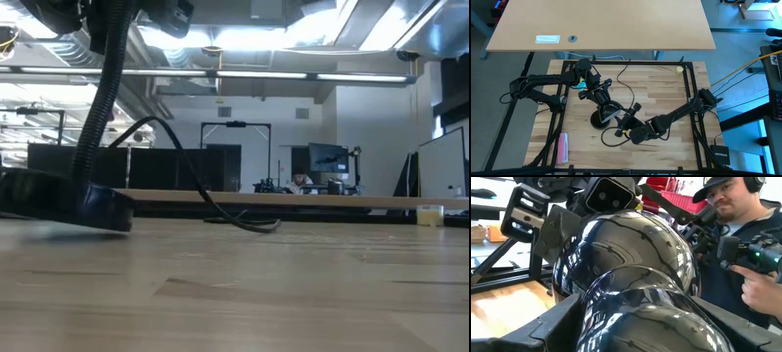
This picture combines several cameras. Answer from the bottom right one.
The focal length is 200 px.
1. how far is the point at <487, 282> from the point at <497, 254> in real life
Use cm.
10.6 centimetres.
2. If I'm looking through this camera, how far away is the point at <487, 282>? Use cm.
59.5 centimetres.
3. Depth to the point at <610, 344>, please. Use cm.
6.1 centimetres.
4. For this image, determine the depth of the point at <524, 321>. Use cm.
50.3 centimetres.
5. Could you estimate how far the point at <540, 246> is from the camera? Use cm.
19.1 centimetres.
